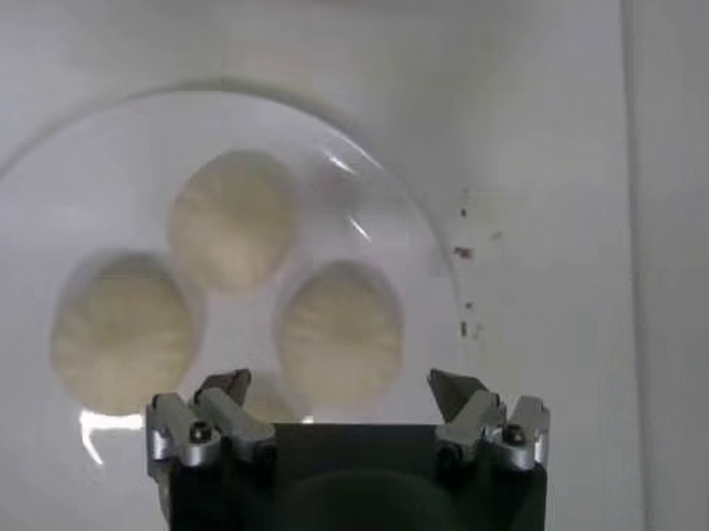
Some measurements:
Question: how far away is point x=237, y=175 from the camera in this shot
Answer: about 0.301 m

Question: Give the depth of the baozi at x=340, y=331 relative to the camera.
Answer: about 0.321 m

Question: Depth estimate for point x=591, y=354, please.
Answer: about 0.376 m

